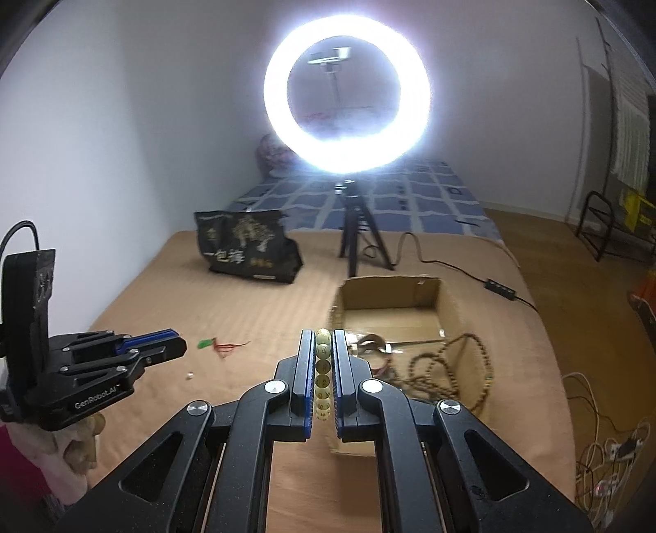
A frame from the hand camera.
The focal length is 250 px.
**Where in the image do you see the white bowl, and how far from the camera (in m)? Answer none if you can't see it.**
none

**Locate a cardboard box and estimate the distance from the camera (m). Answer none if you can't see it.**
(x=427, y=287), 0.380 m

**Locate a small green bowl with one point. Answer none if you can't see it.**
none

